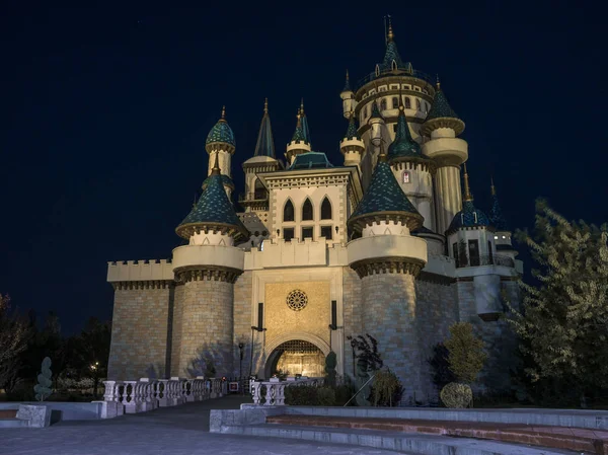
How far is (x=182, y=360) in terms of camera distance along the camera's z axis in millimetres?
27844

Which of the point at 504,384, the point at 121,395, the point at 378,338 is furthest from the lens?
the point at 504,384

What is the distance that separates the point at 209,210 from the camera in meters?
30.4

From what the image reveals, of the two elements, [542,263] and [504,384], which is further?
[504,384]

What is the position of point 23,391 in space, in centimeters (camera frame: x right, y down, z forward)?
(-1351, 791, 2706)

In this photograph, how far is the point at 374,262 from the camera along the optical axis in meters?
27.6

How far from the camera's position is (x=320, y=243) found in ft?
99.7

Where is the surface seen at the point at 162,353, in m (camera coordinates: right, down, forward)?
(-8.15, 7.25, 32.38)

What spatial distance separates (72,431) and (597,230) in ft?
64.0

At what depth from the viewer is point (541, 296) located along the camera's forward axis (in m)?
22.3

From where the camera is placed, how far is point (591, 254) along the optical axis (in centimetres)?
2123

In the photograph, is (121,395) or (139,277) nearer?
(121,395)

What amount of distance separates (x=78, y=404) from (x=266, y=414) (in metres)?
5.99

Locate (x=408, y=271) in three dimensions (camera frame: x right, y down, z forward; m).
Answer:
(5.19, 2.16, 27.78)

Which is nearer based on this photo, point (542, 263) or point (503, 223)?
point (542, 263)

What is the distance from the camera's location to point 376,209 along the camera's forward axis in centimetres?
2823

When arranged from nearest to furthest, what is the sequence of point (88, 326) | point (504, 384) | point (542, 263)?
point (542, 263)
point (504, 384)
point (88, 326)

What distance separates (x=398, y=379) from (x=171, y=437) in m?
16.0

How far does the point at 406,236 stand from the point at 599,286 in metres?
9.88

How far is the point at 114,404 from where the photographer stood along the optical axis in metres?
16.7

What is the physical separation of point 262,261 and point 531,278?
23810 millimetres

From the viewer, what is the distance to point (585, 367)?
67.8ft

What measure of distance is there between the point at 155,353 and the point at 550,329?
21441 millimetres
